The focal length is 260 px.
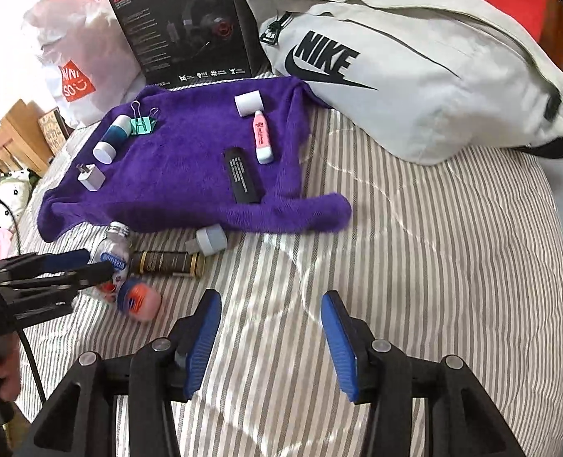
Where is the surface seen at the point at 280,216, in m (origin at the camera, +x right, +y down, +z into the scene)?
(0.000, -0.009, 0.190)

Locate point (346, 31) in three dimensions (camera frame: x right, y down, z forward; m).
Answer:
(0.068, -0.200, 0.197)

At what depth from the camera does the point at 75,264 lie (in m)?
0.196

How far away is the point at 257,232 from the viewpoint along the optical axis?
217 millimetres

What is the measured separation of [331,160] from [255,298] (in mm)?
158

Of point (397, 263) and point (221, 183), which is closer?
point (397, 263)

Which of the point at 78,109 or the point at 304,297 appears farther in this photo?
the point at 78,109

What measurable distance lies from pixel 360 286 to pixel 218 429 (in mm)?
159

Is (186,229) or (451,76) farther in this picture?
(186,229)

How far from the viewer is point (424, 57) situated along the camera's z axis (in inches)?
5.91

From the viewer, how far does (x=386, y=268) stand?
0.640 ft

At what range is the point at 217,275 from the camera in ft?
0.691

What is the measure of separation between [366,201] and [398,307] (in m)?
0.100

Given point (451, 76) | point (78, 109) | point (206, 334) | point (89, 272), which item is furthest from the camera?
point (78, 109)

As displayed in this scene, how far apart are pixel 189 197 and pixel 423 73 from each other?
0.818ft

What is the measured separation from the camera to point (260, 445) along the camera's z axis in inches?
5.40

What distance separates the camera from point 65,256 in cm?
18.4

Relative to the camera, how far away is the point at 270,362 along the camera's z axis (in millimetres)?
170

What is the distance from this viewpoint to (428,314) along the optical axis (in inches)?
6.72

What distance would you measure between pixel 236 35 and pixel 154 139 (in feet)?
0.656

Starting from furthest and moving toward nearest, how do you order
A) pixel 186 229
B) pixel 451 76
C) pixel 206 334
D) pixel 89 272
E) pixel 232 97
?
1. pixel 232 97
2. pixel 186 229
3. pixel 89 272
4. pixel 451 76
5. pixel 206 334

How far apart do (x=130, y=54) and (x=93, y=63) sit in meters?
0.079

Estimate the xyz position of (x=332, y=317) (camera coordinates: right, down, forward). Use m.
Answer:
(0.021, 0.036, 0.099)
